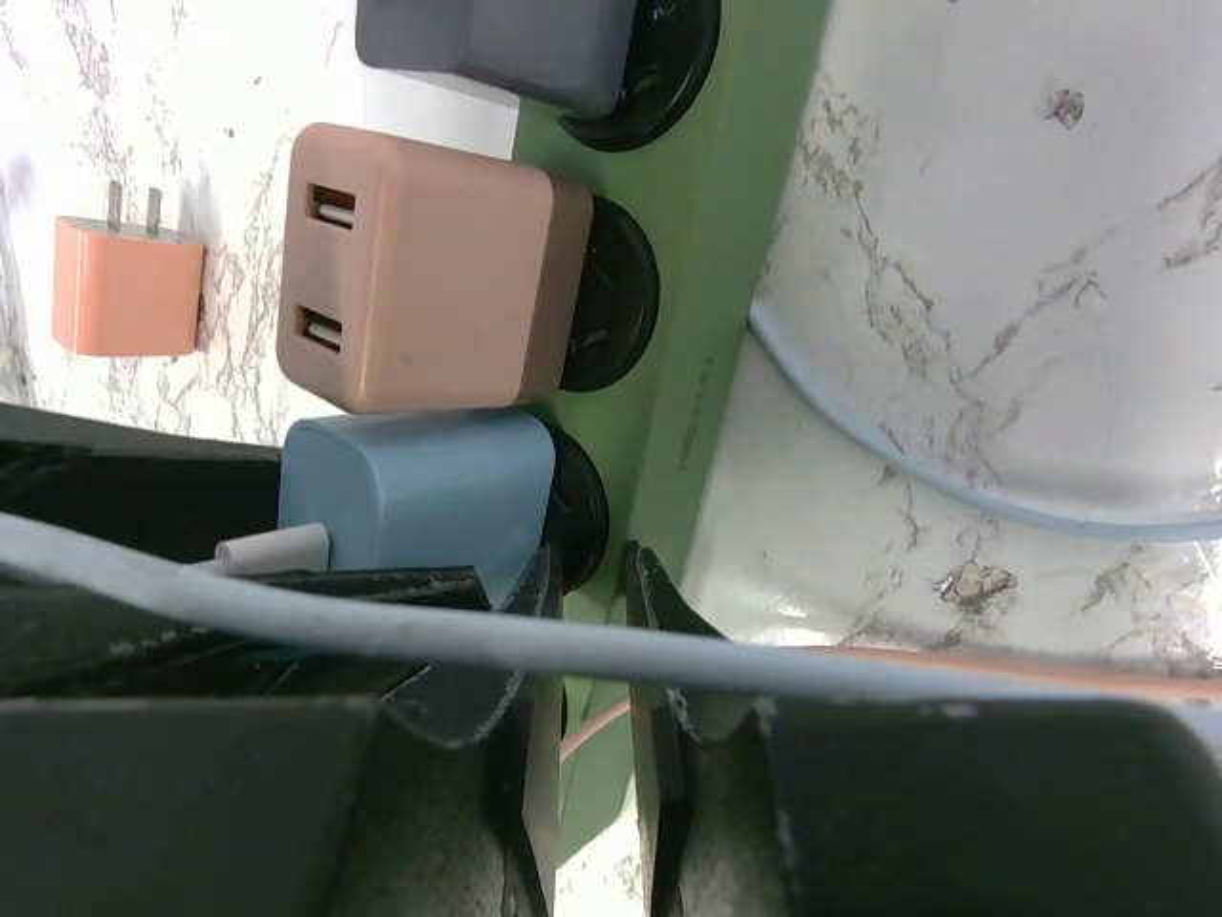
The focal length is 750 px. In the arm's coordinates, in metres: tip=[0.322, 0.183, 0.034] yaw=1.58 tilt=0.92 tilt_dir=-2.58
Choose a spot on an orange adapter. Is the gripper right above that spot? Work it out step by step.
Orange adapter: pixel (125, 300)
Spot straight below the gripper: (598, 564)
Offset right in the picture ≈ -0.198 m
Offset up in the picture ≈ 0.063 m
Picture right, in the arm's axes = (cos(yaw), sin(yaw)) = (cos(1.58), sin(1.58)) = (-0.009, 1.000)
Picture up, in the arm's axes = (-sin(yaw), cos(yaw)) = (-1.000, -0.009)
Move = offset right × picture right + offset up × picture up = -0.198 × (-0.009, 1.000) + 0.063 × (-1.000, -0.009) = (-0.061, -0.199) m
New position = tip + move = (0.322, 0.183) + (-0.061, -0.199) = (0.261, -0.016) m
Distance to move = √((-0.061)² + (-0.199)²) = 0.208 m
Lined up (within 0.02 m)? 0.208 ≥ 0.02, so no
